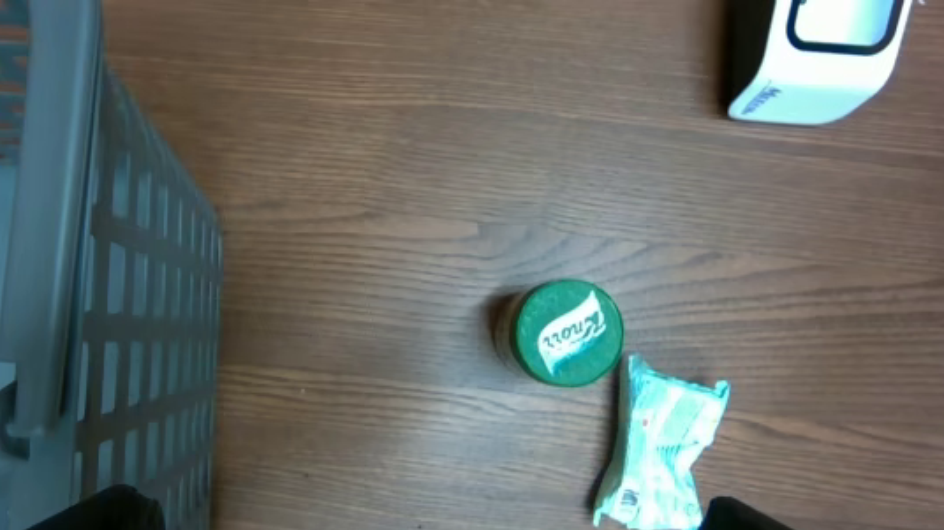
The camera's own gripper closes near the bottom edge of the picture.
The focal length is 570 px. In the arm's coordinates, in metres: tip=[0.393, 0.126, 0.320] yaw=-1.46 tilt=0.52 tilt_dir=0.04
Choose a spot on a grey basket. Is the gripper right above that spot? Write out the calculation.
Grey basket: at (39, 238)
Spot straight below the gripper: (401, 392)
Error right in the image ≈ -0.098 m
Error up in the image ≈ 0.056 m
Image right, in the arm's axes = (cos(yaw), sin(yaw)) = (cos(-1.46), sin(-1.46)) = (0.111, -0.994)
Image up, in the arm's axes = (-sin(yaw), cos(yaw)) = (0.994, 0.111)
Move = error right * image right + error up * image up = -0.098 * (0.111, -0.994) + 0.056 * (0.994, 0.111) = (0.045, 0.104) m
Goal = tip + move = (0.393, 0.126) + (0.045, 0.104) = (0.438, 0.230) m
Distance to move = sqrt(0.045^2 + 0.104^2) = 0.113 m
Lined up (within 0.02 m)? 0.113 >= 0.02, so no
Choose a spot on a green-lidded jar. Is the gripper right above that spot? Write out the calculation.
Green-lidded jar: at (559, 328)
Spot straight below the gripper: (401, 392)
Error right in the image ≈ 0.090 m
Error up in the image ≈ 0.044 m
Image right, in the arm's axes = (cos(yaw), sin(yaw)) = (cos(-1.46), sin(-1.46)) = (0.111, -0.994)
Image up, in the arm's axes = (-sin(yaw), cos(yaw)) = (0.994, 0.111)
Move = error right * image right + error up * image up = 0.090 * (0.111, -0.994) + 0.044 * (0.994, 0.111) = (0.054, -0.085) m
Goal = tip + move = (0.393, 0.126) + (0.054, -0.085) = (0.447, 0.041) m
Distance to move = sqrt(0.054^2 + (-0.085)^2) = 0.101 m
Lined up (within 0.02 m)? 0.101 >= 0.02, so no
